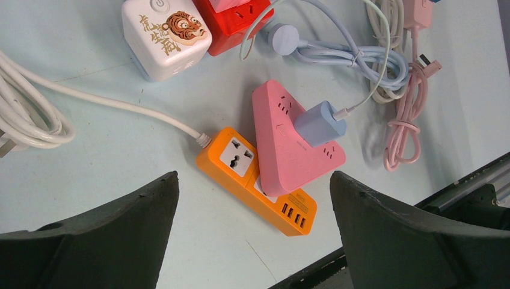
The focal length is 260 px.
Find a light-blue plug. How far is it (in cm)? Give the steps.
Location: (319, 129)
Endpoints: (311, 109), (329, 141)
Size in pixels = √((329 − 311)² + (141 − 109)²) = 37 px
Physical size ≈ 4.3 cm
Depth = focal length × physical size ÷ size in pixels = 260 × 4.3 ÷ 37 = 30.2 cm
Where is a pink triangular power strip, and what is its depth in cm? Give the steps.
Location: (294, 162)
Endpoints: (258, 88), (309, 181)
Size in pixels = √((309 − 258)² + (181 − 88)²) = 106 px
Physical size ≈ 12.6 cm
Depth = focal length × physical size ÷ size in pixels = 260 × 12.6 ÷ 106 = 30.9 cm
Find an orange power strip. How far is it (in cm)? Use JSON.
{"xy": [227, 161], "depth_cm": 27.6}
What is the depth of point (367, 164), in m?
0.406
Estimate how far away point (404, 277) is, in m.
0.075
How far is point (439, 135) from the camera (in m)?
0.480
